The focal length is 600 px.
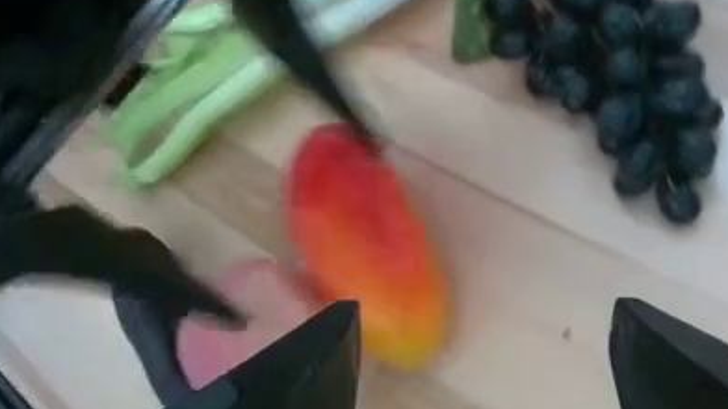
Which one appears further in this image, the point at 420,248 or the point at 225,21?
the point at 225,21

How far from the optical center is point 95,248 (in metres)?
0.184

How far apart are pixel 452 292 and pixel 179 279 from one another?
146mm

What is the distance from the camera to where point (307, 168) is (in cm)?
27.8

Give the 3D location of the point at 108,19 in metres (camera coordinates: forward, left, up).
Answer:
(0.180, 0.071, 0.052)

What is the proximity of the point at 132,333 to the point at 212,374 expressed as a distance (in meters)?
0.101

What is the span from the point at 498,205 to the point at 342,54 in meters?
0.135

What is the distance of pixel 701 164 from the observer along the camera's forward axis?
0.222 metres

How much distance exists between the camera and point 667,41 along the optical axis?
0.228 m

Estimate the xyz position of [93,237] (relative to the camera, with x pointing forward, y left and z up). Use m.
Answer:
(0.186, 0.078, -0.010)

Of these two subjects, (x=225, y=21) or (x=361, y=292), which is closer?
(x=361, y=292)

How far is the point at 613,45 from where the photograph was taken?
0.236 meters

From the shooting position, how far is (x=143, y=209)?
16.72 inches

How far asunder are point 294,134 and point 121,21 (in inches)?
7.39

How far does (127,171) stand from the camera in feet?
1.363

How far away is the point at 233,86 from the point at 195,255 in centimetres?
10.9

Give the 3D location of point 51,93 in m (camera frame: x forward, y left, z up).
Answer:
(0.179, 0.086, 0.031)

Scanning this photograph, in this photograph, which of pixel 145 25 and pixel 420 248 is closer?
pixel 145 25

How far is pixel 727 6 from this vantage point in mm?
254

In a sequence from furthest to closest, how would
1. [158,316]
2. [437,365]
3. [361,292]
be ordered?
[158,316], [437,365], [361,292]

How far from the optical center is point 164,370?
13.75 inches

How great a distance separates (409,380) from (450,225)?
0.081 meters

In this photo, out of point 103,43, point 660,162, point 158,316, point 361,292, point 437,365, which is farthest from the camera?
point 158,316
